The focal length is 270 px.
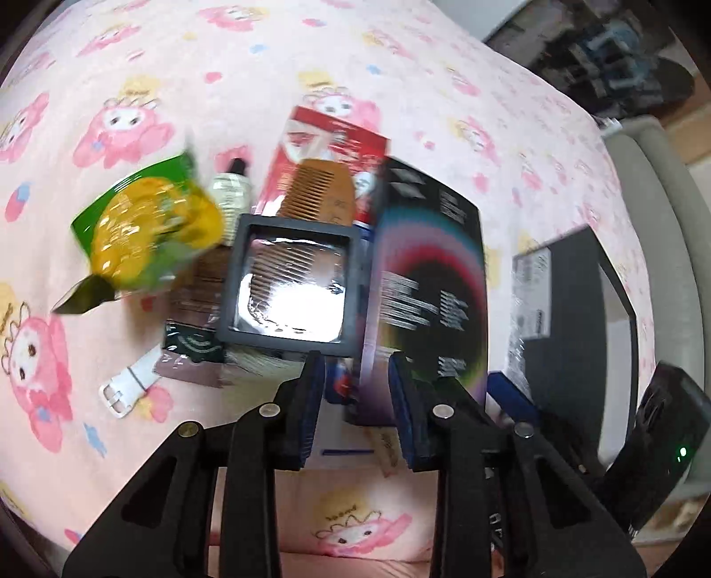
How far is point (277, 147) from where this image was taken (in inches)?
6.76

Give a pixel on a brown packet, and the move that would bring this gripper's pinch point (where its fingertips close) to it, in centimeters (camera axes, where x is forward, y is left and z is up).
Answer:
(196, 320), offset (-0.5, 8.3, 1.9)

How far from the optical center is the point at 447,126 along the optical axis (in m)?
0.270

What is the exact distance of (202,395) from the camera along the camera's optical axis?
122mm

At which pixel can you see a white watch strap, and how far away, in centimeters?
(129, 387), 10.3 centimeters

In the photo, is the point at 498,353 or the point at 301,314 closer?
the point at 301,314

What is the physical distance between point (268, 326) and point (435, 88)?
371mm

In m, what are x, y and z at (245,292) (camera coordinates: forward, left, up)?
(0.122, 0.052, -0.001)

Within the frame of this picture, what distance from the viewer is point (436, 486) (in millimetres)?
171

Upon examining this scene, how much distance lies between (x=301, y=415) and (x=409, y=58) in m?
0.448

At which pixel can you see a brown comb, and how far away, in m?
[325, 187], 0.159 m

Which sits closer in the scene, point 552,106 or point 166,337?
point 166,337

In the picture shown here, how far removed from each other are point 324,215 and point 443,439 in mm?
130

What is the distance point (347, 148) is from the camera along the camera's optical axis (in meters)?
0.197

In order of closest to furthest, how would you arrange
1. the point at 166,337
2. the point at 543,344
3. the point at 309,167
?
the point at 166,337
the point at 309,167
the point at 543,344

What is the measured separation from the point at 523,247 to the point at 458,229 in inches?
6.35

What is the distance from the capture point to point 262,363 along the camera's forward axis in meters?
0.136

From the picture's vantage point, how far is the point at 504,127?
36.2 cm

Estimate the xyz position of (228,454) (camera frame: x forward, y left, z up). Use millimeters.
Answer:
(63, 37, -48)

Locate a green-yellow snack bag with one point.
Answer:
(147,222)

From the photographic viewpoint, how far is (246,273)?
0.125 meters

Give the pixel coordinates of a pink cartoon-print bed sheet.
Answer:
(133, 54)

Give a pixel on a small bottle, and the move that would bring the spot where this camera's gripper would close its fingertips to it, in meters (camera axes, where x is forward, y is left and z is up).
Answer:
[231, 191], offset (0.015, 0.074, 0.094)
